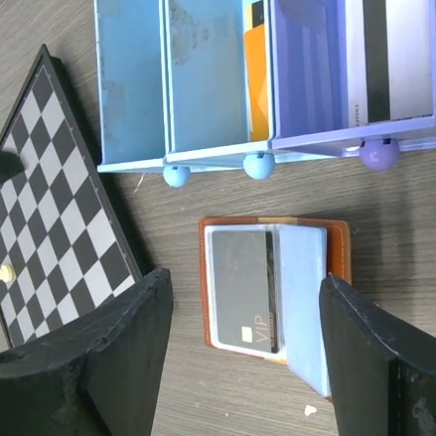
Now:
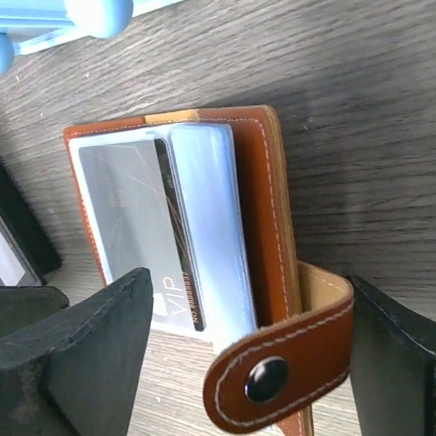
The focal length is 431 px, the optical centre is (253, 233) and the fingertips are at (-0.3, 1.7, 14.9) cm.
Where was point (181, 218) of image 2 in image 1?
[275, 279]
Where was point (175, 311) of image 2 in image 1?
[259, 339]
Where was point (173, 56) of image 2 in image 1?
[281, 187]
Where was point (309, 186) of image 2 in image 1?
[354, 265]
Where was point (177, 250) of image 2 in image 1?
[268, 299]
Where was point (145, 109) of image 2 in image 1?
[258, 213]
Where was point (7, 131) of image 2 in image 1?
[150, 216]
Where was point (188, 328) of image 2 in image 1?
[266, 351]
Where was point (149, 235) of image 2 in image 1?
[249, 289]
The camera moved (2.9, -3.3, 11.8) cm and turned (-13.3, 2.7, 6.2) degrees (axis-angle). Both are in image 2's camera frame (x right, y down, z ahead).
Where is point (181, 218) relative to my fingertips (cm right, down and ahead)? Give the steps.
Match in image 1: (275, 279)
Lens distortion: small
Without the rotation = (275, 279) rotated by (13.3, -2.7, -6.2) degrees = (254, 177)
Disparity in x = 254 − 181 = 73 px
Pixels from centre = 254 − 253 = 1 px
Depth = (focal length × move right − pixels from centre × move ahead) / disparity = (431 × 2.9 − 1 × 11.8) / 73 = (1249.9 − 11.8) / 73 = 1238.1 / 73 = 17.0 cm
Right of the camera = (x − centre x) × depth / focal length = (181 − 253) × 17.0 / 431 = -2.8 cm
Down from the camera = (y − centre y) × depth / focal length = (218 − 233) × 17.0 / 431 = -0.6 cm
Offset = (right, down, depth) − fingertips = (-2.8, -0.6, 17.0) − (-0.3, 1.7, 14.9) = (-2.5, -2.3, 2.1) cm
Between the fingers? no
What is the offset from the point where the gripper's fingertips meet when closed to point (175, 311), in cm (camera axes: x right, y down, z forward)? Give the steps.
Match in image 1: (259, 339)
Lens distortion: small
Without the rotation = (259, 339) rotated by (13.3, -2.7, -6.2) degrees = (245, 237)
Disparity in y = 237 − 311 = -74 px
Pixels from centre = 237 − 233 = 4 px
Depth = (focal length × move down − pixels from centre × move ahead) / disparity = (431 × (-3.3) − 4 × 11.8) / (-74) = (-1422.3 − 47.2) / (-74) = -1469.5 / (-74) = 19.9 cm
Right of the camera = (x − centre x) × depth / focal length = (175 − 253) × 19.9 / 431 = -3.6 cm
Down from the camera = (y − centre y) × depth / focal length = (311 − 233) × 19.9 / 431 = 3.6 cm
Offset = (right, down, depth) − fingertips = (-3.6, 3.6, 19.9) − (-0.3, 1.7, 14.9) = (-3.3, 1.9, 5.0) cm
Between the fingers? no
